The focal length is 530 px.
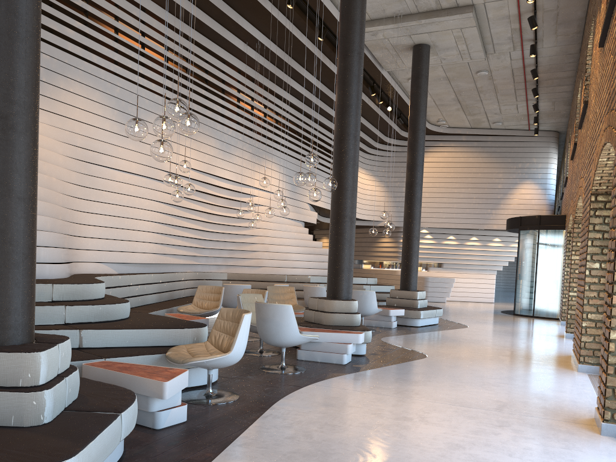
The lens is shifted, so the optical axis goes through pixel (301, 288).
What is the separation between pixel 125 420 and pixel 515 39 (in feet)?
38.2

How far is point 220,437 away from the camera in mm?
3619

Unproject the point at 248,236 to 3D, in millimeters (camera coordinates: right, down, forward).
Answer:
(-1234, -1201, 12325)

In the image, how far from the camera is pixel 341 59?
746cm

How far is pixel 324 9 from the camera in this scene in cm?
989

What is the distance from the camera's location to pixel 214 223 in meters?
11.6

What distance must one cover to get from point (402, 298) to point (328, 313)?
453cm

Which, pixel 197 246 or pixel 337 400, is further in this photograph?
pixel 197 246

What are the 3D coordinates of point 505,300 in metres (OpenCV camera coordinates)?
(8.72, 0.52, 22.69)

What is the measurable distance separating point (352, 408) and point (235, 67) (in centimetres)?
889

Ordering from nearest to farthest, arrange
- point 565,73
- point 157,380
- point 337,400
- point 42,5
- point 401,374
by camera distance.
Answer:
point 157,380 < point 337,400 < point 401,374 < point 42,5 < point 565,73

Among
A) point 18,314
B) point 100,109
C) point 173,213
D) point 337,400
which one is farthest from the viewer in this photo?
point 173,213

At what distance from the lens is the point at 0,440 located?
2.38 m

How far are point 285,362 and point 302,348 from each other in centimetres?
32

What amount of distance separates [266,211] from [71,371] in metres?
5.94

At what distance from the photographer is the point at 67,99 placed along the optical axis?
7.28 metres

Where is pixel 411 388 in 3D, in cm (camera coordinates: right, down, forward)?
(110, 100, 528)

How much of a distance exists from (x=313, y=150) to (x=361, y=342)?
9.52 meters

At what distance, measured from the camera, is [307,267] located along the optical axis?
13.3 m

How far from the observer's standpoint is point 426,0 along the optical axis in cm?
980

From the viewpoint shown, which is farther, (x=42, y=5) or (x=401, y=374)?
(x=42, y=5)

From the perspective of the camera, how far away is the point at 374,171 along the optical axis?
19296 millimetres

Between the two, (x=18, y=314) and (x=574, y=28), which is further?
(x=574, y=28)
